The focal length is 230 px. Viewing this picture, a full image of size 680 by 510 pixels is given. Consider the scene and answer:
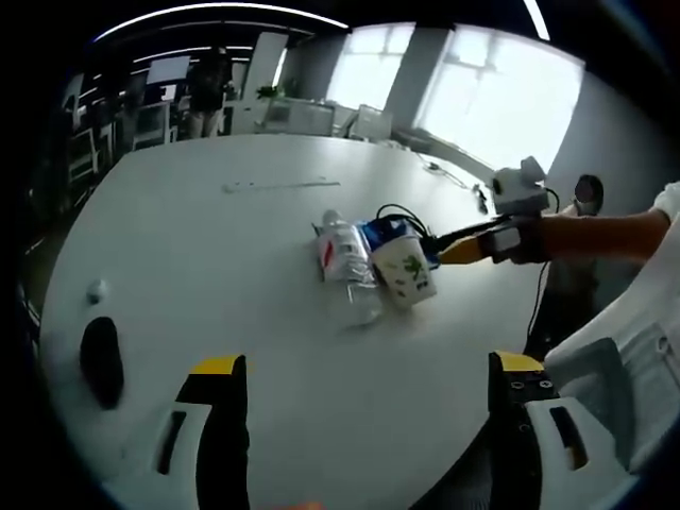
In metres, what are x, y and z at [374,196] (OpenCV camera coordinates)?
(0.035, -0.171, 0.570)

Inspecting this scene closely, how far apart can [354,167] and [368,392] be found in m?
0.69

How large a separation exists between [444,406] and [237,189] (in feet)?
1.70

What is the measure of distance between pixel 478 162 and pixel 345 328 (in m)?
2.44

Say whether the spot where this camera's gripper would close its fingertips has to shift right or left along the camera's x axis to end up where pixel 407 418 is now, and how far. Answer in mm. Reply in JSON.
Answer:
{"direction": "right", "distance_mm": 49}

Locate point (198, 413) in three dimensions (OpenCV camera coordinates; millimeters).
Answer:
(-143, 133, 124)

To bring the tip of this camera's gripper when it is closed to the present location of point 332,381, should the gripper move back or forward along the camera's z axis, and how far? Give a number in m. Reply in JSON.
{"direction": "forward", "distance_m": 0.072}

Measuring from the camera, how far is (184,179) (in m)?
0.39

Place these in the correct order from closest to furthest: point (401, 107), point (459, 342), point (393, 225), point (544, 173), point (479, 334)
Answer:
1. point (544, 173)
2. point (459, 342)
3. point (479, 334)
4. point (393, 225)
5. point (401, 107)

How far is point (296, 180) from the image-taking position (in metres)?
0.52

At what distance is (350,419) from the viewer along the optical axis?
0.17 meters

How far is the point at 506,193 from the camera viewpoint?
9.30 inches

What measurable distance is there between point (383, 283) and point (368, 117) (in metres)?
2.15

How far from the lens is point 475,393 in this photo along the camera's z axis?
219 millimetres

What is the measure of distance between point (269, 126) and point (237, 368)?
2437 mm

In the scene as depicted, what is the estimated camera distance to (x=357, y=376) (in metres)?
0.21

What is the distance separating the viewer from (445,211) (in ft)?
2.15

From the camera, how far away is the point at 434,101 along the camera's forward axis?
84.89 inches

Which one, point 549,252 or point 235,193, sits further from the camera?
point 235,193

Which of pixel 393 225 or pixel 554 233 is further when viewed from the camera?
pixel 393 225

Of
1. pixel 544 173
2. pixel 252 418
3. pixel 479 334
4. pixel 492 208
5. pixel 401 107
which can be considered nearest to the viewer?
pixel 252 418

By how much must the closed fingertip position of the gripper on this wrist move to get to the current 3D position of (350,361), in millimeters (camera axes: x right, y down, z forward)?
(-9, 54, 95)

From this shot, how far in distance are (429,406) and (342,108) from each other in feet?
13.97

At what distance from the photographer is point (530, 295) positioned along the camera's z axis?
1.443ft

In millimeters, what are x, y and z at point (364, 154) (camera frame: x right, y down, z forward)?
(17, -475, 923)

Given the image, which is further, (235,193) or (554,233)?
(235,193)

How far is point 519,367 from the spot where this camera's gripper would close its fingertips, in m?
0.09
